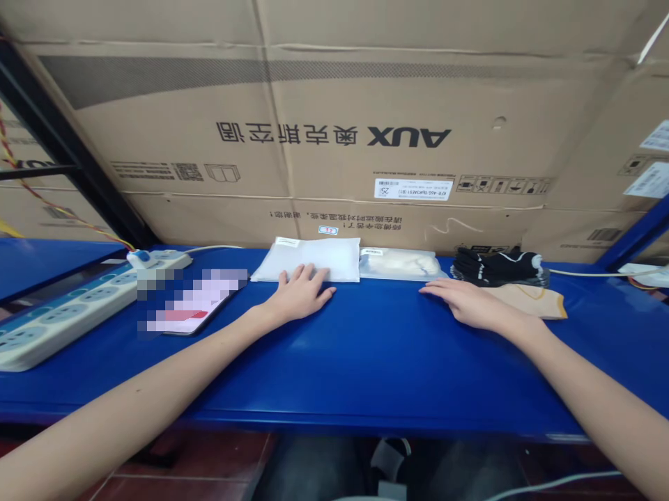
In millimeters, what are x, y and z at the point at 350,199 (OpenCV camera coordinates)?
(34, -137, 452)

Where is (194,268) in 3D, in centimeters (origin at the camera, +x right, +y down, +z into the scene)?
(-30.5, 5.3, 55.0)

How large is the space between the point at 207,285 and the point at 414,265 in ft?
1.555

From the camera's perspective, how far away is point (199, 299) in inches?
21.59

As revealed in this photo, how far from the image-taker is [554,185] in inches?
14.86

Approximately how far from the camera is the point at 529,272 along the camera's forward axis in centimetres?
39.9

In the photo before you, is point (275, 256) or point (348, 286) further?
point (275, 256)

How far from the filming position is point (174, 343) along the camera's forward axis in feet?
1.141

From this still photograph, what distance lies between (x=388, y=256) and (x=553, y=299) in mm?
302

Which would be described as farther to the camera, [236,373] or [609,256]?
[609,256]

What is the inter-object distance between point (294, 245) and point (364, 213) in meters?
0.182

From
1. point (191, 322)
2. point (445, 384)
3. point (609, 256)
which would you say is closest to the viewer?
point (445, 384)

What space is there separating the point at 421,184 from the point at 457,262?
214 mm

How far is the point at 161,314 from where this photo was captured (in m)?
0.369

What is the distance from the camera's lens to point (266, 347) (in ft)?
1.004

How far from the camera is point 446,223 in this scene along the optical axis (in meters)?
0.457

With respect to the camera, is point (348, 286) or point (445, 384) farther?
point (348, 286)

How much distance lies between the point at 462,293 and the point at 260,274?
0.368 metres

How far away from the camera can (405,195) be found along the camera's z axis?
0.421 metres

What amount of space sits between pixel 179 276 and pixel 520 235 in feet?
2.505

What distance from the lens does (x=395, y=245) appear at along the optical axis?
0.521 metres

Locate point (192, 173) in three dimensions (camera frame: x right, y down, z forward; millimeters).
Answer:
(-268, -197, 477)

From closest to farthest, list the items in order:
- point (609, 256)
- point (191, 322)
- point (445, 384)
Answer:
point (445, 384) < point (191, 322) < point (609, 256)
